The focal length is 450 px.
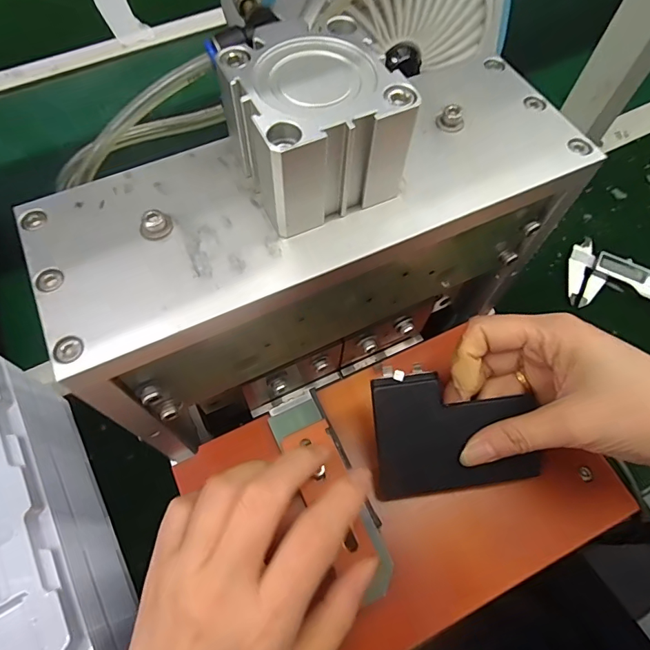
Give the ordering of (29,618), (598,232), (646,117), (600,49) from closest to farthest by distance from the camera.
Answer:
(29,618), (600,49), (598,232), (646,117)

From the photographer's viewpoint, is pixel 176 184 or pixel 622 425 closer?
pixel 176 184

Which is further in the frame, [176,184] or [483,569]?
[483,569]

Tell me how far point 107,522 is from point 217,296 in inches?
10.77

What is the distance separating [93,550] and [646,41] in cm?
58.4

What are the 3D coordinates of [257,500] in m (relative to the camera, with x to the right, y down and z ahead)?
(-0.026, 0.068, 0.172)

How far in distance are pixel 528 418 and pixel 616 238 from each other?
1.155ft

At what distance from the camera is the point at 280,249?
165 millimetres

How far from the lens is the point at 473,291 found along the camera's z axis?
0.29 metres

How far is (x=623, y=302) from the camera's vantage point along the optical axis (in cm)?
44.5

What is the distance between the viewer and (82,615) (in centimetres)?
23.8

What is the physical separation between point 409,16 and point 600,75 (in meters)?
0.21

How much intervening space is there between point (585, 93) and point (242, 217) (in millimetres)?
440

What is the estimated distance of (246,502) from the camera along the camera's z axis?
17.3 cm

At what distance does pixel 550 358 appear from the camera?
22.8 centimetres

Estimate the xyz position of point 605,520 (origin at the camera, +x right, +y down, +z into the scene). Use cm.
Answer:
(15.4, 10.7, 25.0)

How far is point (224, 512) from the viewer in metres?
0.17

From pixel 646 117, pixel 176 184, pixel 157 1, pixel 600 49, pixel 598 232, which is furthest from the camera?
pixel 157 1

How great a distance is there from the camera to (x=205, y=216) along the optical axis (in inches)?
6.65

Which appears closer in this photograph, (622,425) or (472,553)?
(622,425)

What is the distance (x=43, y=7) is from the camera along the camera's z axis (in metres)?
0.75

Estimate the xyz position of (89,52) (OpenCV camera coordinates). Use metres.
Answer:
(-0.320, -0.370, 0.597)

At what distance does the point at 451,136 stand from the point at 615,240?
37.7 cm
